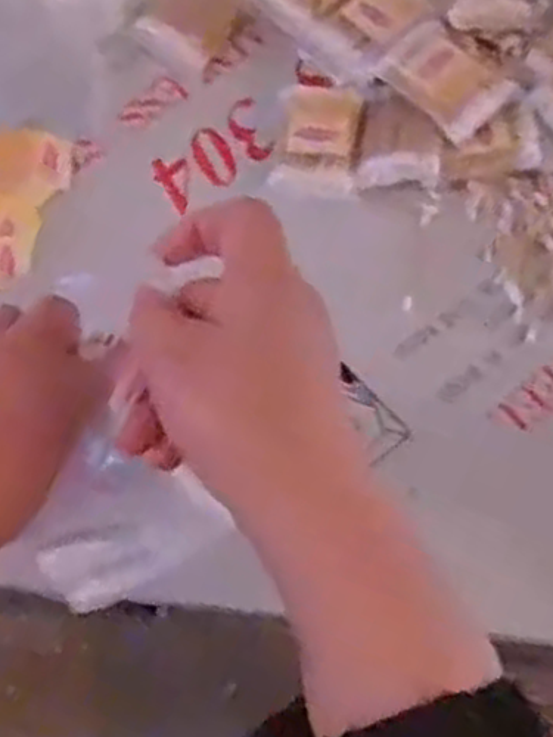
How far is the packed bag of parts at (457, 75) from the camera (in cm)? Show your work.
Opposite edges: (409, 36), (496, 114)
Physical size ≈ 7.4 cm
Size in pixels = sqrt((496 - 409)^2 + (114 - 36)^2) = 117 px
Focal length ≈ 1060 px
Depth = focal length * physical size / size in pixels = 1060 * 7.4 / 117 = 67.0 cm
